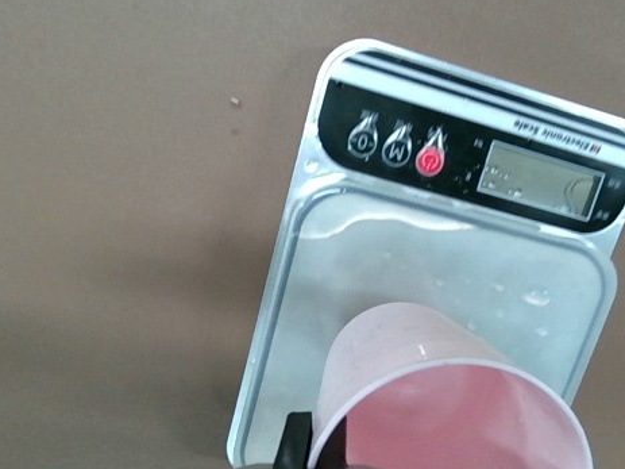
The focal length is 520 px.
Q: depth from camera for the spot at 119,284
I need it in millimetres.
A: It's about 244 mm away.
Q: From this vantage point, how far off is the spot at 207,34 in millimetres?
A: Estimated at 219 mm.
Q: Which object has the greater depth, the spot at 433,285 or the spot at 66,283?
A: The spot at 66,283 is farther.
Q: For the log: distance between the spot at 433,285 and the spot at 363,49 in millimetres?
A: It's about 97 mm.
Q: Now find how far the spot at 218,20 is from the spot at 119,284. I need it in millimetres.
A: roughly 123 mm
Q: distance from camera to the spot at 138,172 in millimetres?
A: About 232 mm.
